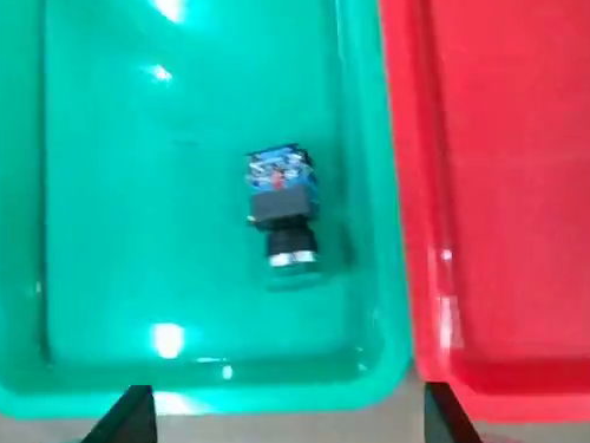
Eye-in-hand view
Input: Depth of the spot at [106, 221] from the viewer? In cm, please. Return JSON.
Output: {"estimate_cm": 30.8}
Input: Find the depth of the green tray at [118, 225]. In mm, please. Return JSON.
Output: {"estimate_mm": 306}
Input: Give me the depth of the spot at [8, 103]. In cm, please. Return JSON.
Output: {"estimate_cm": 31.4}
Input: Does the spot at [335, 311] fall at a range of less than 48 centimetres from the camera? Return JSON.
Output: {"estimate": true}
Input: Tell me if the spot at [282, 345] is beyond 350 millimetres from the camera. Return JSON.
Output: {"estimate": false}
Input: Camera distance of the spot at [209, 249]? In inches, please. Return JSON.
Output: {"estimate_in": 11.4}
